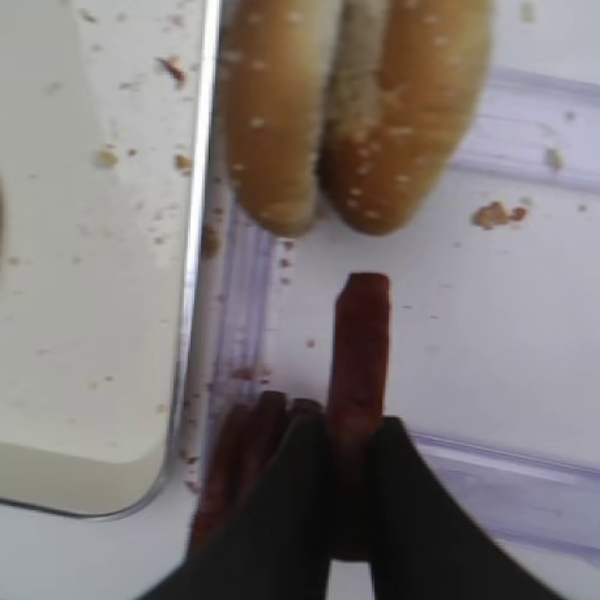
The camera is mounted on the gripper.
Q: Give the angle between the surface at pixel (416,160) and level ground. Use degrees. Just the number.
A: 29
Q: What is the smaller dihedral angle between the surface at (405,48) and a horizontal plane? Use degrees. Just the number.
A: 31
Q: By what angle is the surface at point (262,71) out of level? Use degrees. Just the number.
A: 20
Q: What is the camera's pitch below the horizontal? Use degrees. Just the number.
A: 78
